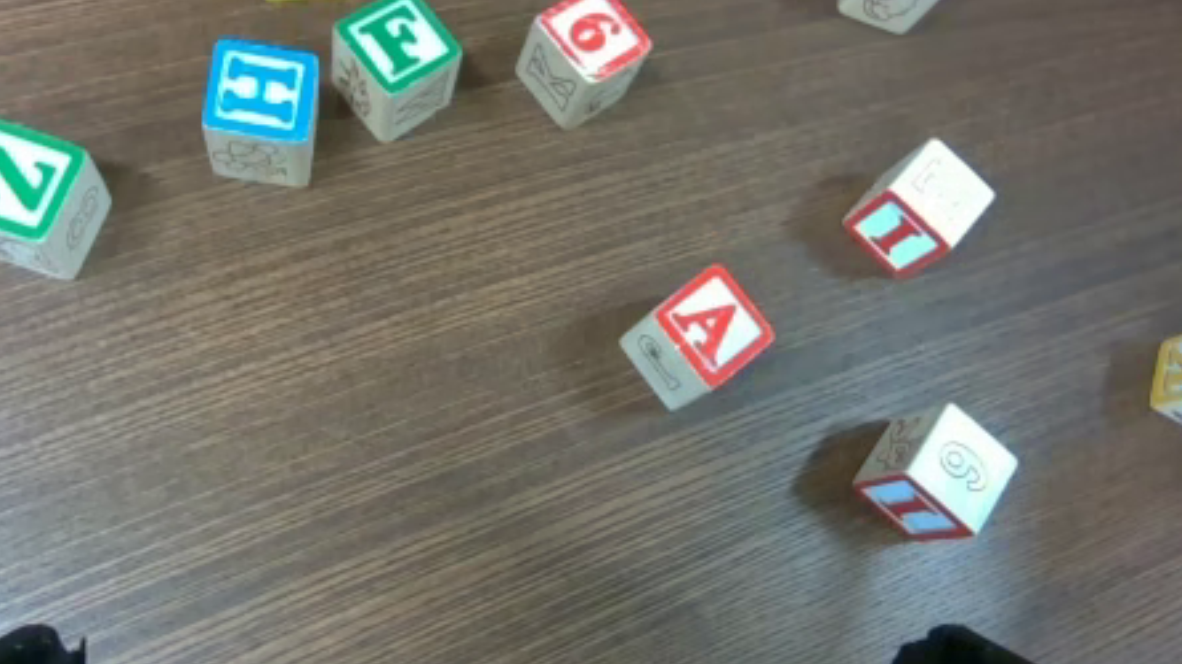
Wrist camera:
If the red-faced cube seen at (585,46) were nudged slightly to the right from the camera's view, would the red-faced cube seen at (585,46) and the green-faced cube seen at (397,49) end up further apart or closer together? further apart
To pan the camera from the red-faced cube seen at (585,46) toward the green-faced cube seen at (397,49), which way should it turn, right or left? left
